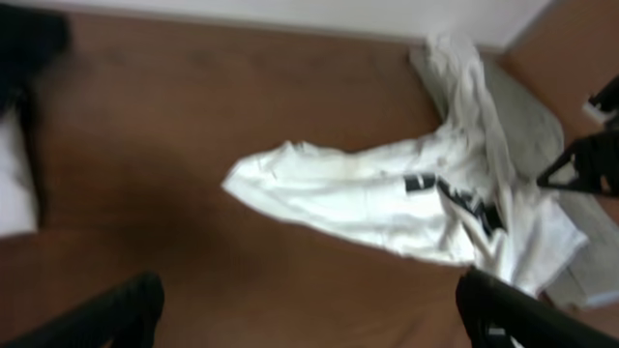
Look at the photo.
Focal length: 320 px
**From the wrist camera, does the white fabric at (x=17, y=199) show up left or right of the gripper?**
left

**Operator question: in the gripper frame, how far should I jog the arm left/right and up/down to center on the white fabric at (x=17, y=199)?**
left: 229 millimetres, down: 52 millimetres

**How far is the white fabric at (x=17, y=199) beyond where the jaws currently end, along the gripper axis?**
138 millimetres

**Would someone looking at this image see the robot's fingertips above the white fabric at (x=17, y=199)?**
no

